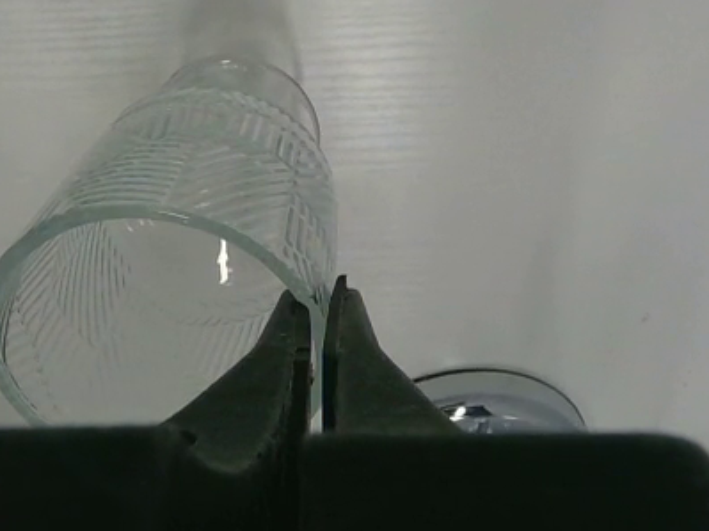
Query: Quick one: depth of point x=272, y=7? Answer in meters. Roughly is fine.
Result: 0.23m.
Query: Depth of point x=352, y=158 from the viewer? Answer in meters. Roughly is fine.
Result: Around 0.27m.
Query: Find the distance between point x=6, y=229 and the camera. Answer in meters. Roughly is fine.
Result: Looks like 0.27m.
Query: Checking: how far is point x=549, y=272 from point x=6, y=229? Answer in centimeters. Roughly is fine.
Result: About 23cm, straight-line.
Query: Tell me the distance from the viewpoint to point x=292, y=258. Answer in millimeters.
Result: Around 136mm.
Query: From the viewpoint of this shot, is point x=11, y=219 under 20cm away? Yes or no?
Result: No.
